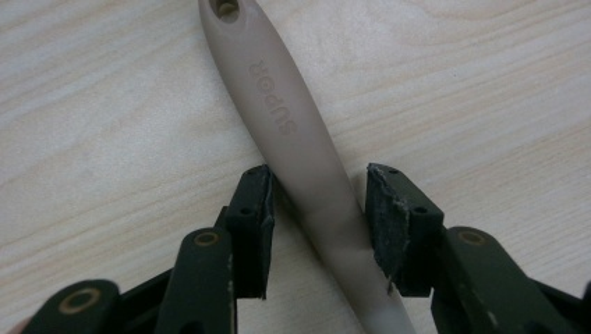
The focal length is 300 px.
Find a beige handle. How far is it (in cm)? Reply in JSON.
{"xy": [261, 77], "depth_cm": 8.7}
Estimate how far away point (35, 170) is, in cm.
10.9
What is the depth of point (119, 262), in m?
0.113
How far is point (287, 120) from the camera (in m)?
0.088
